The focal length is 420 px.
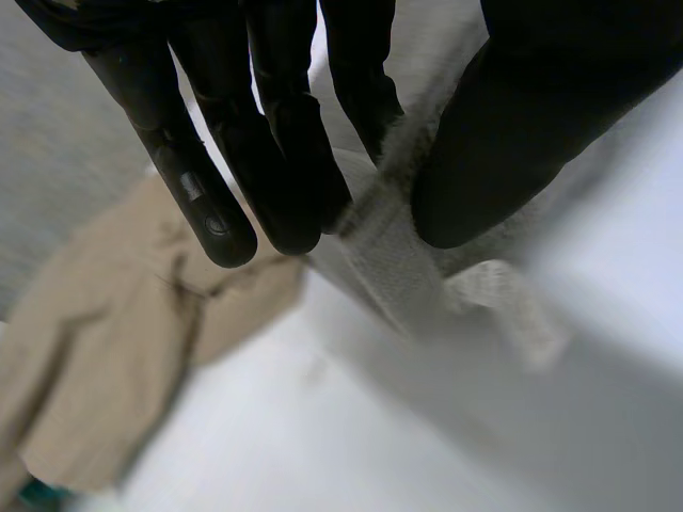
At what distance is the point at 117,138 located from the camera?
25.63 inches

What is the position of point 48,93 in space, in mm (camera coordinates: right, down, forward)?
(-414, -234, 584)

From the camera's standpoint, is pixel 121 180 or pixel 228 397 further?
pixel 121 180

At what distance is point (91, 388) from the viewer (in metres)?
0.30

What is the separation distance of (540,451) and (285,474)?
14.8 cm

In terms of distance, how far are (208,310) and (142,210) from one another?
13.7cm

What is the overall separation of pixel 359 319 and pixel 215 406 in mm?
125

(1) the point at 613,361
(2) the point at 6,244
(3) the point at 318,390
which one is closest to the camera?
(1) the point at 613,361

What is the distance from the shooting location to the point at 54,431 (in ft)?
0.97

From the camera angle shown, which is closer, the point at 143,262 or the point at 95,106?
the point at 143,262

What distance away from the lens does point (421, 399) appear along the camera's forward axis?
0.755 ft

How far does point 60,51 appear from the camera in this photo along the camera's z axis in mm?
577

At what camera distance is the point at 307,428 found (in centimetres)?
26.0

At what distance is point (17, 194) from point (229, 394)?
0.53 metres

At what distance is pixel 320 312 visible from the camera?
0.28 meters

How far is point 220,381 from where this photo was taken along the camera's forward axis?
302mm

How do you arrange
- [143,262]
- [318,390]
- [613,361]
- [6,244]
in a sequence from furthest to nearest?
1. [6,244]
2. [143,262]
3. [318,390]
4. [613,361]

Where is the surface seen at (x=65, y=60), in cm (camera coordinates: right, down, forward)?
(-38.9, -28.1, 58.3)

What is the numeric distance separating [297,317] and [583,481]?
182 mm

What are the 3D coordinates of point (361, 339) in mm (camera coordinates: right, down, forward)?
(12, 50, 262)

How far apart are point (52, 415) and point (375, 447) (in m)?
0.24

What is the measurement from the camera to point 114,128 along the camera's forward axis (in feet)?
2.11
